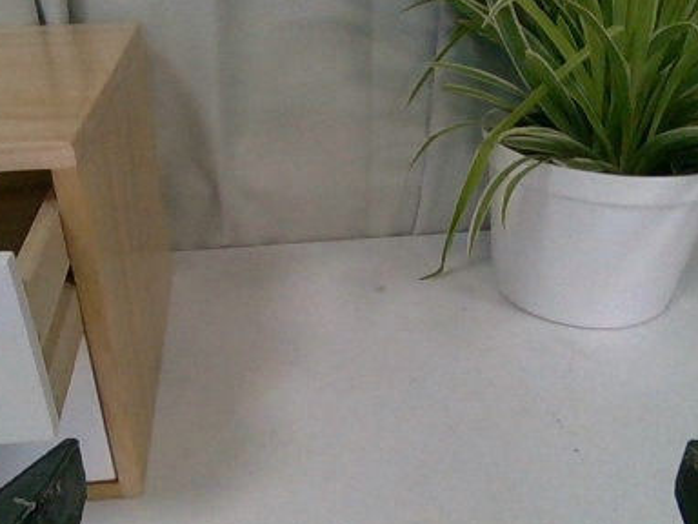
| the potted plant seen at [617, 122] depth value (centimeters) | 51 |
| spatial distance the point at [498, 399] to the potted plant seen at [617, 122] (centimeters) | 21 |
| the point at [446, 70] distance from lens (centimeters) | 59 |
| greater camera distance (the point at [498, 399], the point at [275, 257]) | point at [275, 257] |
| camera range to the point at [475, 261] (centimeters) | 64 |
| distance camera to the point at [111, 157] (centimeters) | 38 |
